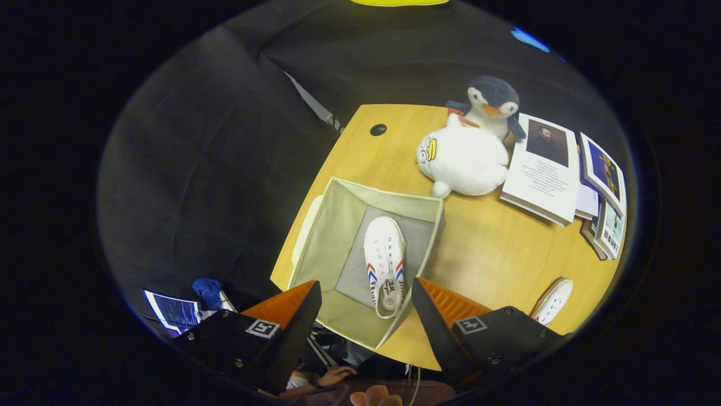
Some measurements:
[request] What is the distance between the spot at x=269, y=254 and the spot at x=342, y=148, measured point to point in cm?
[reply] around 82.0 centimetres
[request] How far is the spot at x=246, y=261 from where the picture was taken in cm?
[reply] around 85.2 centimetres
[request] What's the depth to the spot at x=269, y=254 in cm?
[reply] around 95.8 centimetres
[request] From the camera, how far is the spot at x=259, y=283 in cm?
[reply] around 96.4 centimetres
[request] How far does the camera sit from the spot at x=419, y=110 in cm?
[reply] around 47.9 centimetres
